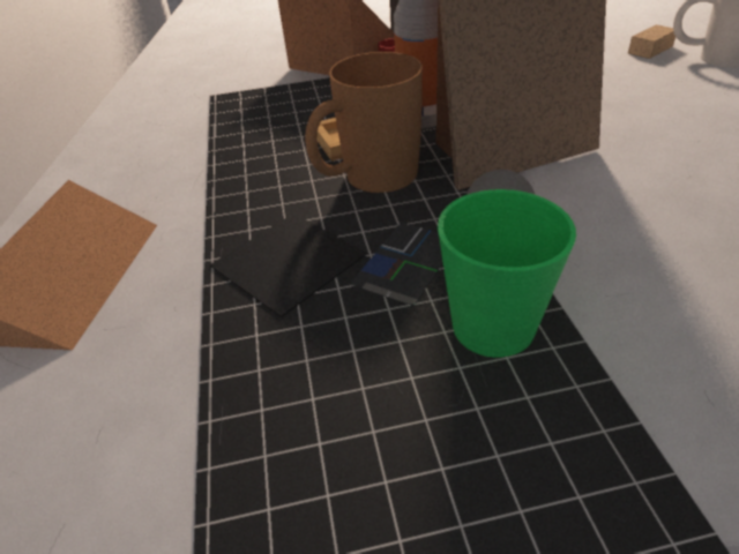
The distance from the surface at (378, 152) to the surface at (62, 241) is 0.27 m.
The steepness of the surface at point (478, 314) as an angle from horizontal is 82°.
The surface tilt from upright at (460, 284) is 8°.
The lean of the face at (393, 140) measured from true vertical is 3°.
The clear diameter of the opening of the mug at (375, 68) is 0.08 m.
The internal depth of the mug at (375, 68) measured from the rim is 0.10 m.
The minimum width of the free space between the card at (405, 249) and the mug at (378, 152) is 0.05 m.
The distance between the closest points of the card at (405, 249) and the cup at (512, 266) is 0.03 m.
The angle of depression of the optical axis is 42°.
